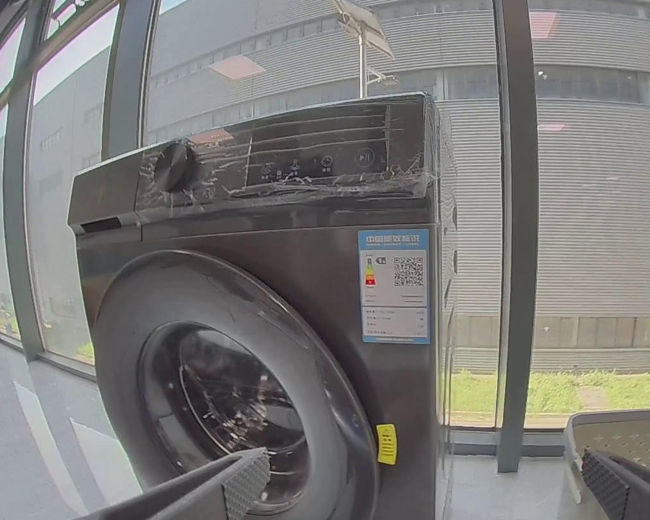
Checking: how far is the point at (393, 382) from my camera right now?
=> The camera is 12.4 inches from the point at (393, 382).
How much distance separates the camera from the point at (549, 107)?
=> The point at (549, 107) sits about 27.3 inches away.
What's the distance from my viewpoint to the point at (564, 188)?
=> I'd say 27.6 inches.
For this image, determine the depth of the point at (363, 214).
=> Somewhere near 12.1 inches.
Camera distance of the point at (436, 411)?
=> The point at (436, 411) sits about 11.9 inches away.
